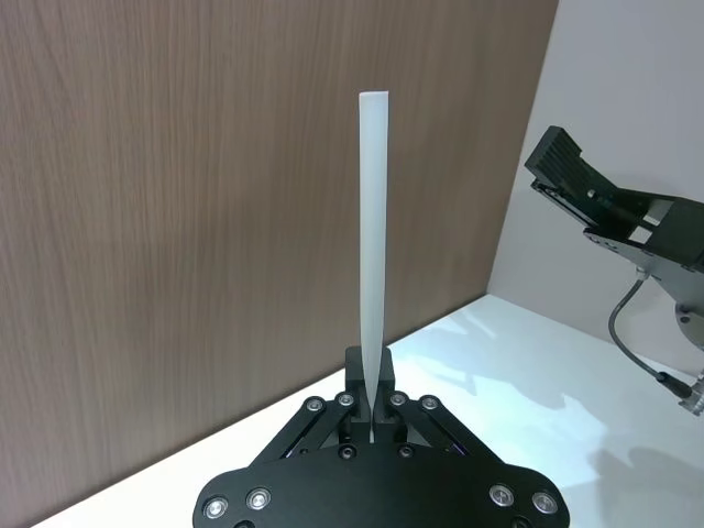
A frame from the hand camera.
Estimate the camera's range to the surface at (241, 437).

Around 418 mm.

Tell me how far into the scene the surface at (581, 85) sits, measured from the camera.

637 mm or so.

Judge whether the surface at (428, 433) lies more than 300 mm away from the camera. True or false?

False

